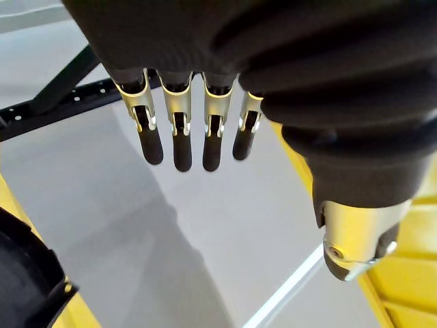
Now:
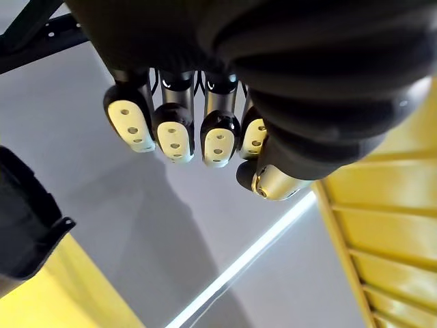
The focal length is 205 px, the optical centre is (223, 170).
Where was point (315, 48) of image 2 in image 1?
on the gripper
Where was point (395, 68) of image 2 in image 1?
on the gripper
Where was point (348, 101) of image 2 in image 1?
on the gripper
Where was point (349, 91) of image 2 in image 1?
on the gripper
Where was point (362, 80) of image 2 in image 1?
on the gripper
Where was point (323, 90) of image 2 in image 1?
on the gripper
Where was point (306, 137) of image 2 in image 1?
on the gripper
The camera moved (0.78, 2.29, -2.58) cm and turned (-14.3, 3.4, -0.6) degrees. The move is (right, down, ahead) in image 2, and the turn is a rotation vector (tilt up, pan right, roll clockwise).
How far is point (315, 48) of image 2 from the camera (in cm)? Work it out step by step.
Match in image 1: it moves with the camera, so can't triangulate
Depth by eye ≈ 4.3 cm
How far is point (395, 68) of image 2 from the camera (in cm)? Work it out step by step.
Match in image 1: it moves with the camera, so can't triangulate
Depth by eye ≈ 4.1 cm
